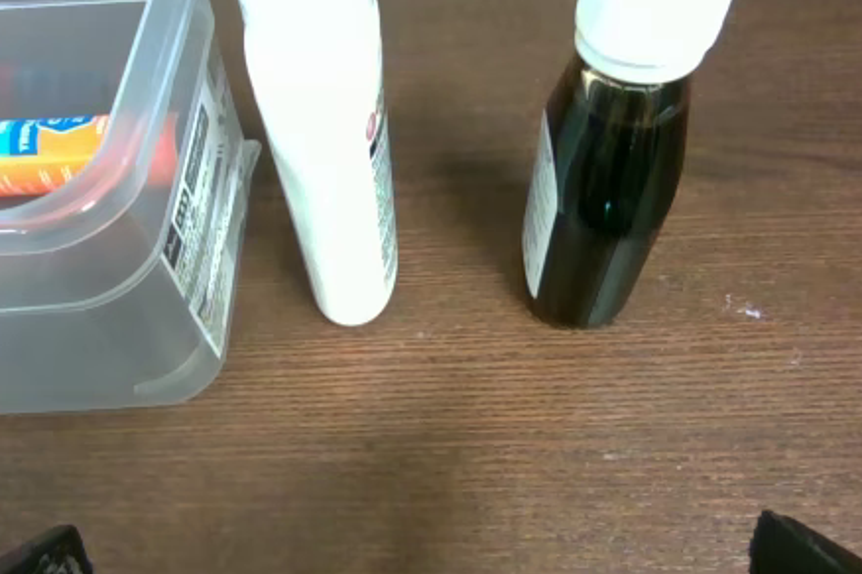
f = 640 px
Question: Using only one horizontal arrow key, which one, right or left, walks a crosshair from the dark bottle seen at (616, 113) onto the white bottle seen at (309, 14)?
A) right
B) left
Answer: B

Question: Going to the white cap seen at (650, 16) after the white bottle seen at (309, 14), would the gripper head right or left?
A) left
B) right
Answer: B

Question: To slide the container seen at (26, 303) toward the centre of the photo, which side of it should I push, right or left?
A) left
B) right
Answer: A

